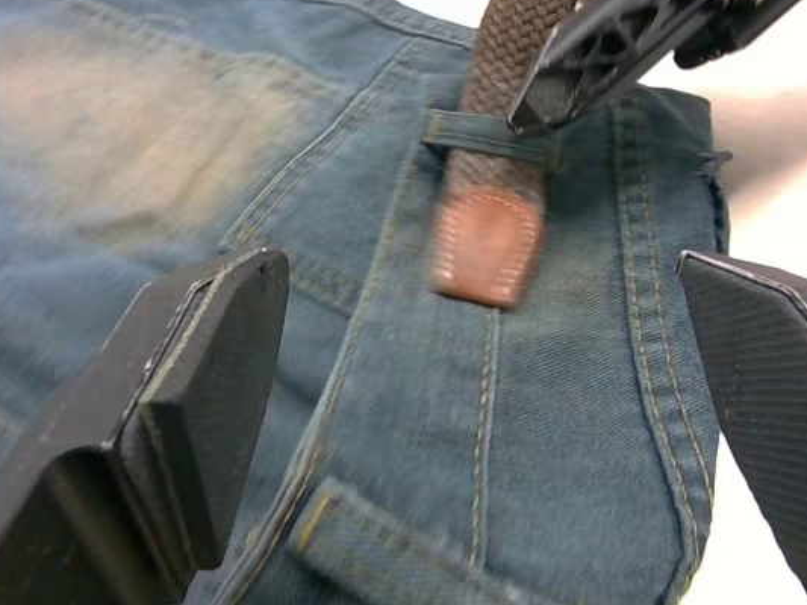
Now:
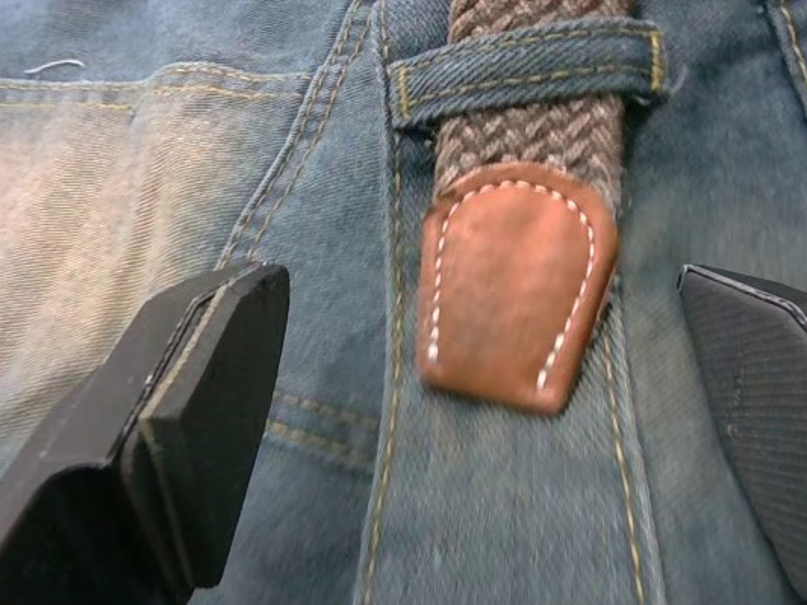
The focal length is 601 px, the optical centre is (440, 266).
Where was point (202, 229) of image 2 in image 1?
[267, 157]
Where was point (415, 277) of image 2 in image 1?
[397, 222]
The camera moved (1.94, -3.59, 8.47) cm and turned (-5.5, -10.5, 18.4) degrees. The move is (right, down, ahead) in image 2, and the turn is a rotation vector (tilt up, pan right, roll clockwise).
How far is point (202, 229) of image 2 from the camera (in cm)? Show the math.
Match in image 1: (267, 157)
Lens distortion: small
Without the rotation = (267, 157) rotated by (5.5, 10.5, -18.4) degrees = (344, 145)
Shift in x = 344 - 202 = 142 px
Pixels from centre = 344 - 440 = -96 px
Depth = (focal length · move right - pixels from centre · move ahead) / shift = (601 · 1.94 - (-96) · 8.47) / 142 = (1165.94 - (-813.12)) / 142 = 1979.06 / 142 = 13.9 cm
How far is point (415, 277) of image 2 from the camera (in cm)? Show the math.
Match in image 1: (397, 222)
Lens distortion: small
Without the rotation = (397, 222) rotated by (5.5, 10.5, -18.4) degrees = (485, 163)
Shift in y = 163 - 277 = -114 px
Pixels from centre = 163 - 266 = -103 px
Depth = (focal length · move down - pixels from centre · move ahead) / shift = (601 · (-3.59) - (-103) · 8.47) / (-114) = (-2157.59 - (-872.41)) / (-114) = -1285.18 / (-114) = 11.3 cm
